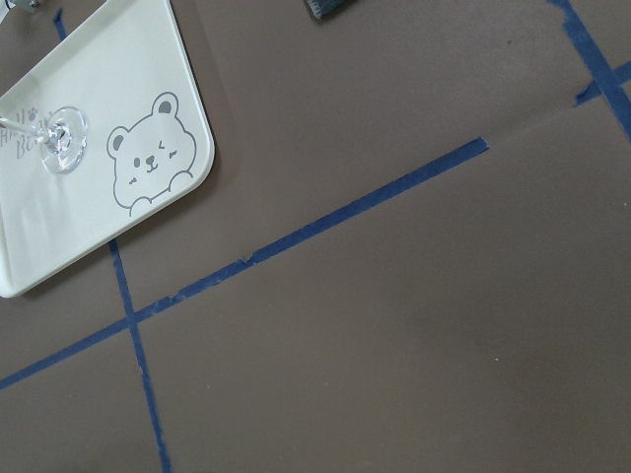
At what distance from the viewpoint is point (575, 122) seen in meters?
0.26

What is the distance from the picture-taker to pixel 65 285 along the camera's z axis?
44.9cm

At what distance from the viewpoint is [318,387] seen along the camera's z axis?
0.32 m

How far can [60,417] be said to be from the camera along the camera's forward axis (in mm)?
434

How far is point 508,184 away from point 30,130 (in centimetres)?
42.2

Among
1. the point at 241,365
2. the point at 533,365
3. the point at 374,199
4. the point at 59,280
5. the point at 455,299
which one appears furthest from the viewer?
the point at 59,280

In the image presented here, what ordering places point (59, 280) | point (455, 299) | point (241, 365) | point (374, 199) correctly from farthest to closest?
point (59, 280), point (241, 365), point (374, 199), point (455, 299)

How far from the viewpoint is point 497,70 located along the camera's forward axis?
28.6cm

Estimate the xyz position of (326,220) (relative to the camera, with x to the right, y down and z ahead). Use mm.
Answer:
(7, -11, 330)

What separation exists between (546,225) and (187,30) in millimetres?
338

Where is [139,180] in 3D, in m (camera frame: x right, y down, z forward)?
(-0.161, -0.049, 0.414)

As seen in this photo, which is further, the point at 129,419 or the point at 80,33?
the point at 80,33

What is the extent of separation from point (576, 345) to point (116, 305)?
1.195 feet

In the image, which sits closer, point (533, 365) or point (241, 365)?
point (533, 365)

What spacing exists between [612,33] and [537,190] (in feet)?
0.32

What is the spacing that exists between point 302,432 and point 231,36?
0.32 metres

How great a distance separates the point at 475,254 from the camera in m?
0.28

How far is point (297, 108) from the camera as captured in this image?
34.9 centimetres

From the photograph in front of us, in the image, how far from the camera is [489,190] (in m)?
0.28

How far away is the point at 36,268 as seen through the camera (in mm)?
466

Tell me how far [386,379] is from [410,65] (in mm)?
213

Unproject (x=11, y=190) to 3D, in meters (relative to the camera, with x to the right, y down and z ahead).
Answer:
(-0.337, -0.049, 0.502)

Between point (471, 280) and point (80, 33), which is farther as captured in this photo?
point (80, 33)
